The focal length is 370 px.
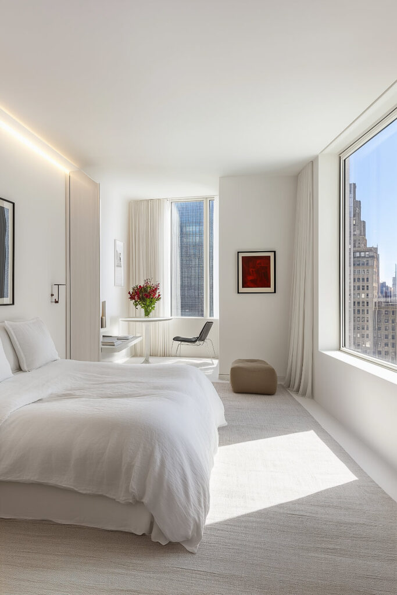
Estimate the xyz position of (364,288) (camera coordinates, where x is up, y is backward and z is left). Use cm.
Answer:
(9, -361, -161)

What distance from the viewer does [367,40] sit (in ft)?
7.50

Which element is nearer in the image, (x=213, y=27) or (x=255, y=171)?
(x=213, y=27)

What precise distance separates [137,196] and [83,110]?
11.2 feet

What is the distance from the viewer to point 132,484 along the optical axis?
1828 millimetres

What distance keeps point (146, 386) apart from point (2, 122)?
2742 millimetres

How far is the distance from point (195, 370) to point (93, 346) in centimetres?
186

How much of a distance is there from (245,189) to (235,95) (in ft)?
7.55

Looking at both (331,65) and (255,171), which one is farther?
(255,171)

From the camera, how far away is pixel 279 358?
5238 mm

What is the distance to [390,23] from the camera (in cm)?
214

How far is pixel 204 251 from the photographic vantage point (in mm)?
6922

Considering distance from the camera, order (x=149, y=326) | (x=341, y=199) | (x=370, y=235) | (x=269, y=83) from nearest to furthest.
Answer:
(x=269, y=83)
(x=370, y=235)
(x=341, y=199)
(x=149, y=326)

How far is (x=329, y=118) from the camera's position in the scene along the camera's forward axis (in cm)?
340

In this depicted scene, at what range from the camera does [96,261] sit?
4.63m

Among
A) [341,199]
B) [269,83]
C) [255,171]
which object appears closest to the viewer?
[269,83]

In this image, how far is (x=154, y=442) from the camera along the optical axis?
1901 millimetres

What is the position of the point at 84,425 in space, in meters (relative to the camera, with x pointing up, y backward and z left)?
(-0.68, -2.00, 0.61)

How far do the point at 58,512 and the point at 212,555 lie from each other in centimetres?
86

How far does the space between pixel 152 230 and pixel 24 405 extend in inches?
201

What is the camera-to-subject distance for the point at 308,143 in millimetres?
3996

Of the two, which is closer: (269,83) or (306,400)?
(269,83)

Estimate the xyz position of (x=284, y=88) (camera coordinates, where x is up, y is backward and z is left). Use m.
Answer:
(1.62, -2.88, -0.67)
